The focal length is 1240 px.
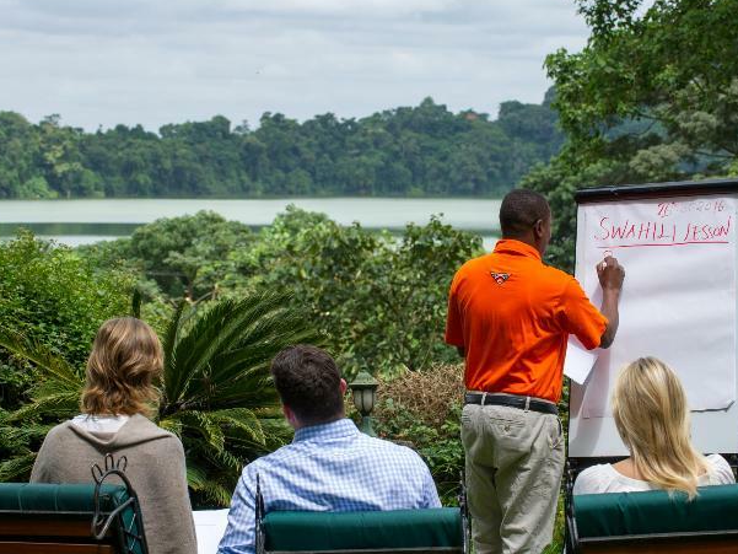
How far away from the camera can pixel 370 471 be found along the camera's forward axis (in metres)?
3.32

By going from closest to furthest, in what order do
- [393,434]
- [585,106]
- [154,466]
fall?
[154,466] → [393,434] → [585,106]

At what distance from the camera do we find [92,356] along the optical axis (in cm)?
382

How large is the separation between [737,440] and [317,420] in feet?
6.87

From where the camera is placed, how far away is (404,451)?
3.37m

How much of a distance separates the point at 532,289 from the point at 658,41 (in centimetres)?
1820

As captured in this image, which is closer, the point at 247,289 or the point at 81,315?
the point at 81,315

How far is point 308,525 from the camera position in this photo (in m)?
3.06

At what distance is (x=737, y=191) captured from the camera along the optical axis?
4703mm

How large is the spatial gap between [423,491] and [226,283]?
11849 mm

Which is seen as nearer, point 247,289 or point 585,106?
point 247,289

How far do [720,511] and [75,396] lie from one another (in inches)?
172

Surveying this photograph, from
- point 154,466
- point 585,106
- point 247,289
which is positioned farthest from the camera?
point 585,106

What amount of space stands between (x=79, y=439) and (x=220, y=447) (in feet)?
10.2

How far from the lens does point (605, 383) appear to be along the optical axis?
16.0 ft

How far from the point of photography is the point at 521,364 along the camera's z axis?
4589 mm

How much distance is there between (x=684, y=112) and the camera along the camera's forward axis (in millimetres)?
32239

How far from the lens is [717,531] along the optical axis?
125 inches

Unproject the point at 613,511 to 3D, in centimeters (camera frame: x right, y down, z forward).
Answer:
(62, 59, 313)

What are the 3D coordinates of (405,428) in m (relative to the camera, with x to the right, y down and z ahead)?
(0.27, 1.09, 8.97)

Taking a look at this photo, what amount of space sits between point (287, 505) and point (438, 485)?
5.29 metres

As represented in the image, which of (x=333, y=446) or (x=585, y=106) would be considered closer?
(x=333, y=446)

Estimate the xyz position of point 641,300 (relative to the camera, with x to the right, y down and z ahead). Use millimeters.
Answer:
(1064, 91, 4836)
